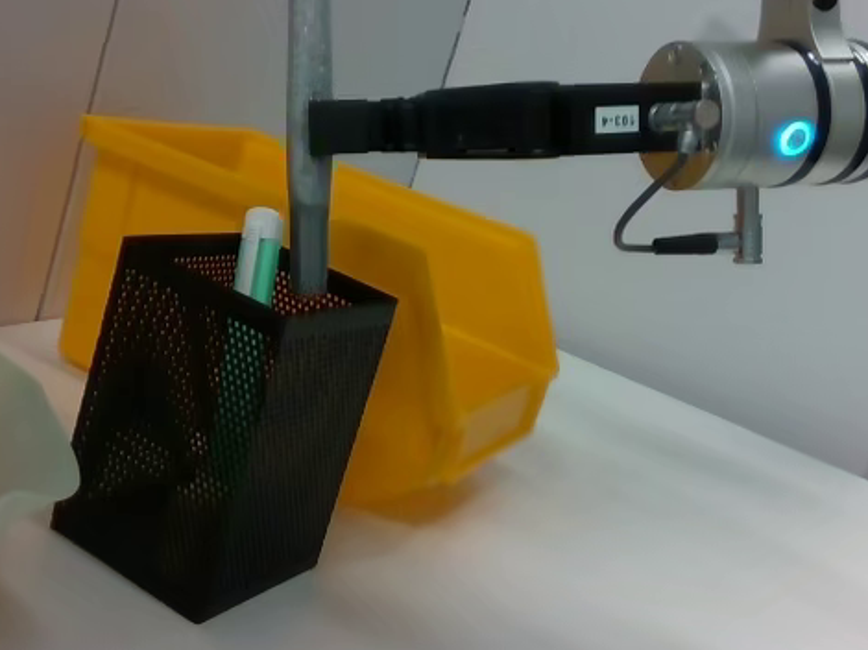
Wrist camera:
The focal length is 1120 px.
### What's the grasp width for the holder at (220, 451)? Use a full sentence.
The breadth of the holder at (220, 451) is about 9.7 cm.

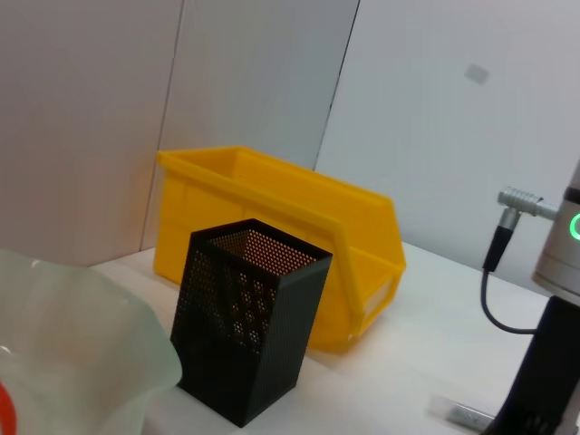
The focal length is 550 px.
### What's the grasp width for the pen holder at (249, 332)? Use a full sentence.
The breadth of the pen holder at (249, 332) is about 9.7 cm.

